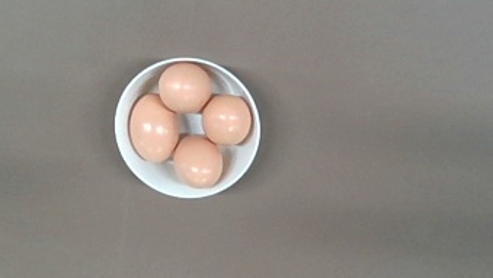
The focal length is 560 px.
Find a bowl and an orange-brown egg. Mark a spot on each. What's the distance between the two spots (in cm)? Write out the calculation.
Bowl: at (159, 176), depth ≈ 48.9 cm
Orange-brown egg: at (198, 156), depth ≈ 46.8 cm
Gap across the image ≈ 3.9 cm
Depth gap = 48.9 - 46.8 = 2.1 cm
Distance = √(gap across the image² + depth gap²) = √(3.9² + 2.1²) = 4.4 cm
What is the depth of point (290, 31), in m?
0.479
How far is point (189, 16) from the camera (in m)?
0.478
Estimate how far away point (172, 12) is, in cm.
47.8
